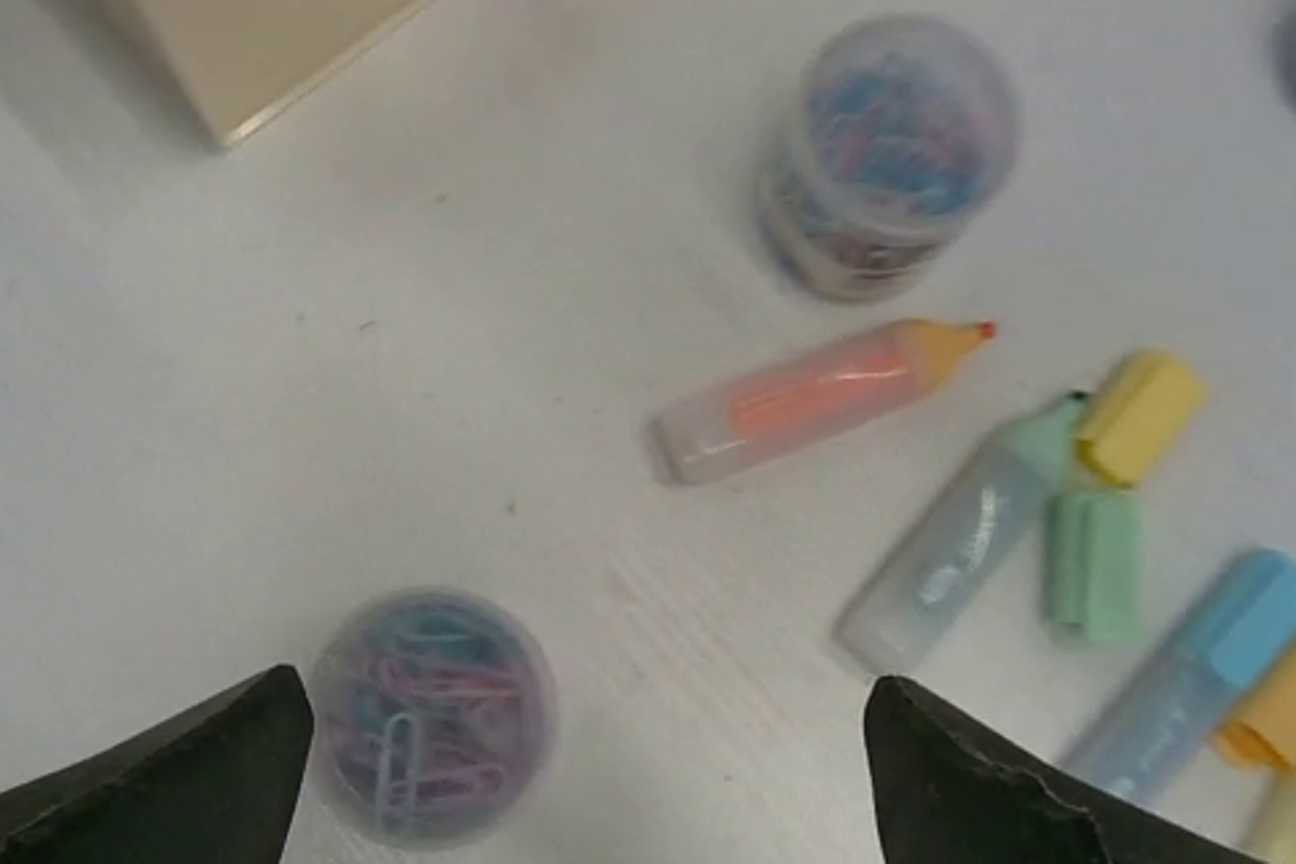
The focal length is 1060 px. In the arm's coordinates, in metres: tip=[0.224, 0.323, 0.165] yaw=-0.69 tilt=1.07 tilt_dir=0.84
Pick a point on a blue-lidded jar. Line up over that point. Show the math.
Blue-lidded jar: pixel (892, 151)
Where the gripper would land: (564, 738)
Gap right in the picture ≈ 0.080 m
Gap up in the picture ≈ 0.148 m
Picture right, in the arm's axes = (cos(yaw), sin(yaw)) = (cos(-0.69), sin(-0.69)) = (0.771, -0.637)
Picture up, in the arm's axes = (-sin(yaw), cos(yaw)) = (0.637, 0.771)
Move = gap right × picture right + gap up × picture up = 0.080 × (0.771, -0.637) + 0.148 × (0.637, 0.771) = (0.156, 0.063) m
Target = tip + move = (0.224, 0.323) + (0.156, 0.063) = (0.380, 0.386) m
Length of the move = √(0.156² + 0.063²) = 0.168 m
Lined up to begin with (within 0.02 m)? 0.168 ≥ 0.02, so no
